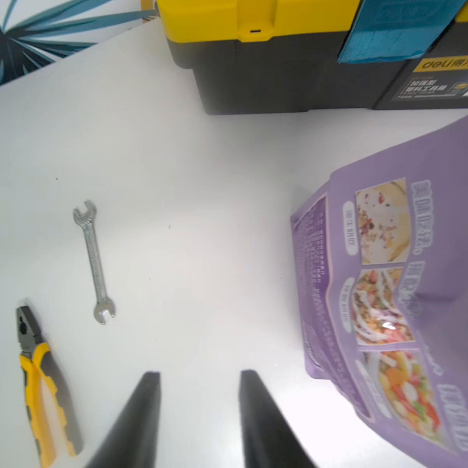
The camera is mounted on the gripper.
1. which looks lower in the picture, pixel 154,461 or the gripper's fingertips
pixel 154,461
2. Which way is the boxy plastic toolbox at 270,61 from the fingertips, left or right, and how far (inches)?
right: 2.5
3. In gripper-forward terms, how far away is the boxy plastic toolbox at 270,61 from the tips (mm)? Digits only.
214
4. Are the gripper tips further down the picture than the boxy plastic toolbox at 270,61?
yes
